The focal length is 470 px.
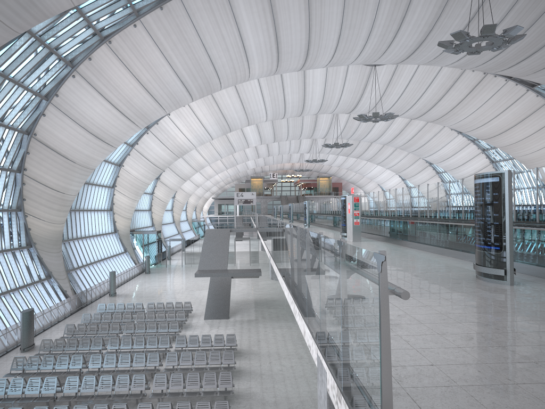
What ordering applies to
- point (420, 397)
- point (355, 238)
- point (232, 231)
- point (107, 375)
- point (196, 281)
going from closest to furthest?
point (420, 397)
point (107, 375)
point (355, 238)
point (232, 231)
point (196, 281)

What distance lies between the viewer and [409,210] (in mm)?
20075

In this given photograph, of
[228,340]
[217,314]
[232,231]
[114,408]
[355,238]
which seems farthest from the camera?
[232,231]

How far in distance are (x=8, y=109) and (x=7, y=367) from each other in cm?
1201

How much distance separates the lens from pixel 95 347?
2004cm

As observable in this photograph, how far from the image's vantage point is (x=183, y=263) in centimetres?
5291

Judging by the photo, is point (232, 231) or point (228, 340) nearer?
point (228, 340)

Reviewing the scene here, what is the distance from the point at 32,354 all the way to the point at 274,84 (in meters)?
31.0

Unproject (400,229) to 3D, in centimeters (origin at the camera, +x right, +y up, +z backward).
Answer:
(450, -89, -1660)

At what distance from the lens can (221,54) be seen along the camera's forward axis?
92.5 feet

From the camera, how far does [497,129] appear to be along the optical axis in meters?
49.3

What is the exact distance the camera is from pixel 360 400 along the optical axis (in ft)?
9.02

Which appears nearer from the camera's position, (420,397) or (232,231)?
(420,397)

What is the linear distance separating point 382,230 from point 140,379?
34.3 feet

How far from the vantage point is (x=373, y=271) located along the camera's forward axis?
2.42 m

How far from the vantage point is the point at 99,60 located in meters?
25.3

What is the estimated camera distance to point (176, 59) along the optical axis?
2719 cm

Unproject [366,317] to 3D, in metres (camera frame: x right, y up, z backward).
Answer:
(0.51, -0.61, -2.56)

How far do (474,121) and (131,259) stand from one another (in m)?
38.5

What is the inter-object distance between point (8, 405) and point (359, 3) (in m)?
25.1

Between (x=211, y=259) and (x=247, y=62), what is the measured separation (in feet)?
41.2

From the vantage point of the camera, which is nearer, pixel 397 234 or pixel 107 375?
pixel 107 375

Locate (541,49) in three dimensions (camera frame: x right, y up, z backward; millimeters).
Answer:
(17425, 10048, -30570)
